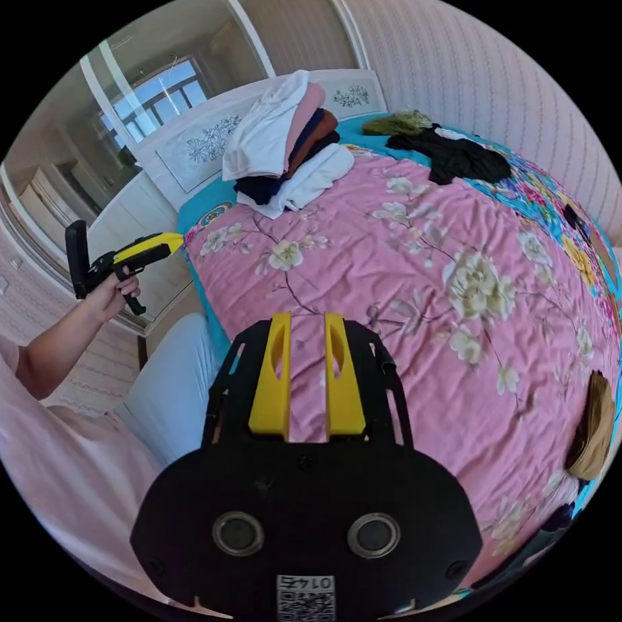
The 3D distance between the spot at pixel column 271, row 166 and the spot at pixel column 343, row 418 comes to 51.2 centimeters.
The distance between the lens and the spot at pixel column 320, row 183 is 51.5 centimeters.
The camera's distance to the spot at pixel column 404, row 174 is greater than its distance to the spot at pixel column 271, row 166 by 12.0 centimeters.
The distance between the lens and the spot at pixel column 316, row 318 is 34.3 centimeters.
